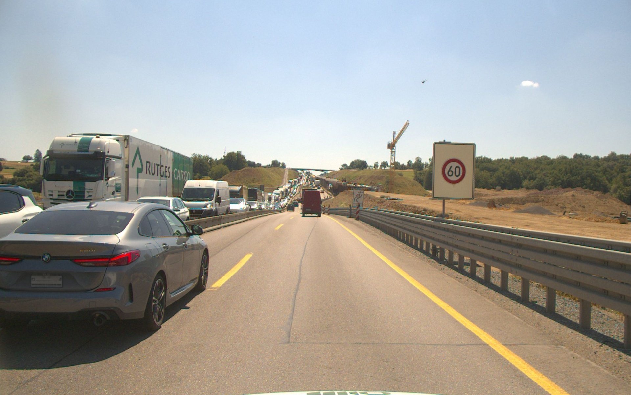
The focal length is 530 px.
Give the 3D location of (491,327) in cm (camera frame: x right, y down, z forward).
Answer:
(210, 155, 649)

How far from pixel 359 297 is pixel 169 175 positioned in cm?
2458

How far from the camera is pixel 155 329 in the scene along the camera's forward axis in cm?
616

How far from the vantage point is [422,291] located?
9.17 metres

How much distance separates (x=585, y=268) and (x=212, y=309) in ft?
16.1

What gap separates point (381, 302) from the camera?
26.5 ft

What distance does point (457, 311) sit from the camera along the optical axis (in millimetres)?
7472

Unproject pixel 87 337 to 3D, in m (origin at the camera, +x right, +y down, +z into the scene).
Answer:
(-1.93, 1.12, 4.38)

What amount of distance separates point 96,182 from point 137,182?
3859 millimetres

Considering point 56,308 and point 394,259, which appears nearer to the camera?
point 56,308

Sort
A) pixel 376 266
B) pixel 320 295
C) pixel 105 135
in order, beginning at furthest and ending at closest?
pixel 105 135 > pixel 376 266 > pixel 320 295

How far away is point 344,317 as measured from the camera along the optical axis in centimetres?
693

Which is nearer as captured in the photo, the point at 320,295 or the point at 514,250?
the point at 320,295

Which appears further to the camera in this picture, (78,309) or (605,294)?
(605,294)

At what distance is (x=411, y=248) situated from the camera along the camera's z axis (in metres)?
17.7

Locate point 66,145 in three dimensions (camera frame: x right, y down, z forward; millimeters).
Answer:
(-10270, -1860, 21477)

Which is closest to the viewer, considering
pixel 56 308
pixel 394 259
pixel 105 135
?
pixel 56 308

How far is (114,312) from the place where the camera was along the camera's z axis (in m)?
4.85

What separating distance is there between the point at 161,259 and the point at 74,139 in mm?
18452

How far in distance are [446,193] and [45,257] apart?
1296cm

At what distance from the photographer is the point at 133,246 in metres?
5.50

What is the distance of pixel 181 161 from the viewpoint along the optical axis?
1340 inches

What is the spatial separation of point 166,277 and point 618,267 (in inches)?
206
